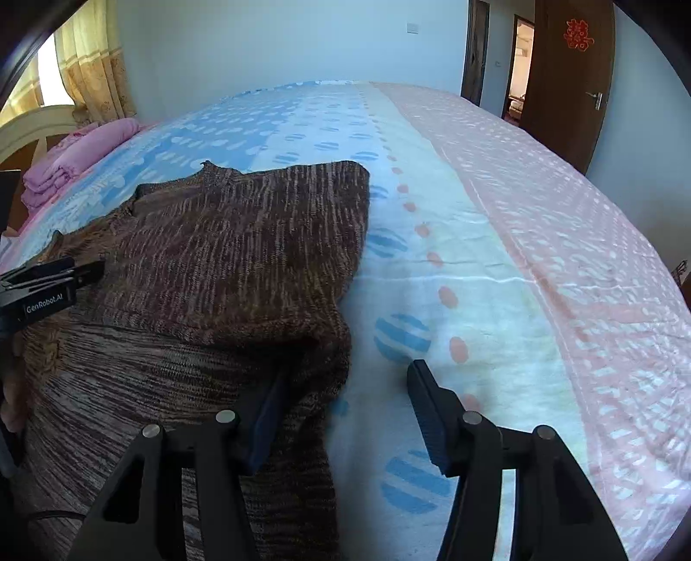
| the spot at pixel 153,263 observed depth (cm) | 15.8 |
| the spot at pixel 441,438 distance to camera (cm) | 7.0 |
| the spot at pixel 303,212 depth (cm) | 18.0 |
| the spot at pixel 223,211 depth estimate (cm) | 19.1 |
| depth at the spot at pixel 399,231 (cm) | 18.2 |
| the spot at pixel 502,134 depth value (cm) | 40.0 |
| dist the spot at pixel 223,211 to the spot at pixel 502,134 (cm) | 53.6 |
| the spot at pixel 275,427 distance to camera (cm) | 8.5 |
